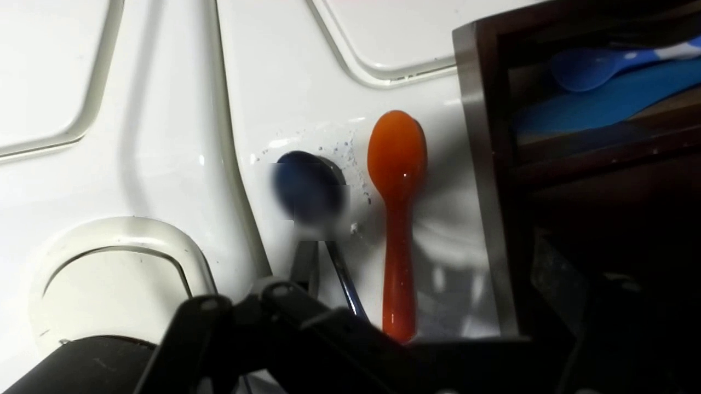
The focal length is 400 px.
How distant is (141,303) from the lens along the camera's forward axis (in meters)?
0.254

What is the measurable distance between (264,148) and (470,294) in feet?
0.528

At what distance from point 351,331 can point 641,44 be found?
0.688ft

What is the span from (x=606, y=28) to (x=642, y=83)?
0.122 ft

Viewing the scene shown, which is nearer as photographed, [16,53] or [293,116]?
[293,116]

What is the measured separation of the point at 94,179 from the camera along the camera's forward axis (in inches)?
9.79

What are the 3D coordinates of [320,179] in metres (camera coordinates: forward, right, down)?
(0.229, -0.019, -0.012)

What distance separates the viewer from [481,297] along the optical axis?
262 mm

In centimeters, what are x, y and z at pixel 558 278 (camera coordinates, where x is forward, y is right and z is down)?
(14.2, 7.2, 2.8)

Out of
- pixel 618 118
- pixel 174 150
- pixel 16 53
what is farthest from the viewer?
pixel 16 53

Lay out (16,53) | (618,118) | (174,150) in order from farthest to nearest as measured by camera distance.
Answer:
1. (16,53)
2. (174,150)
3. (618,118)

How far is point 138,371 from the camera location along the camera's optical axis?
23.8 centimetres

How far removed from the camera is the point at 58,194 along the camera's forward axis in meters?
0.252

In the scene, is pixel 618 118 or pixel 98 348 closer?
pixel 618 118

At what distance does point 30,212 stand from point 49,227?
15 mm

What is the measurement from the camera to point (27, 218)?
10.10 inches

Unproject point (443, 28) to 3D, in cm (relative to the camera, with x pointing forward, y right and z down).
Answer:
(23.8, 5.3, -10.1)

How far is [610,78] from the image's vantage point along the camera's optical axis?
0.208m

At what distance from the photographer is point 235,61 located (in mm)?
254

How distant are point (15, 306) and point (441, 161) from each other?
11.57 inches

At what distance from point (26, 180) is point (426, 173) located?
25.0cm

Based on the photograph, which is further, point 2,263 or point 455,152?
point 2,263

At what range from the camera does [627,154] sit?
19.2cm
